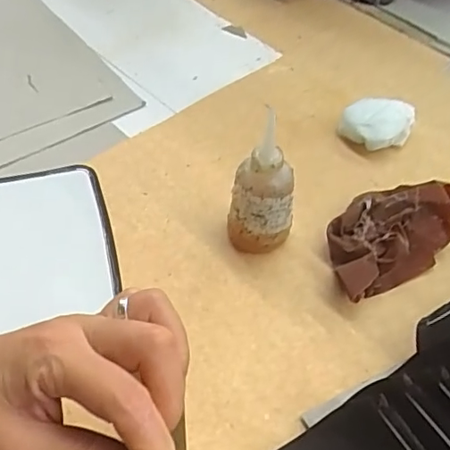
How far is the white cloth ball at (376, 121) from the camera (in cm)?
67.6
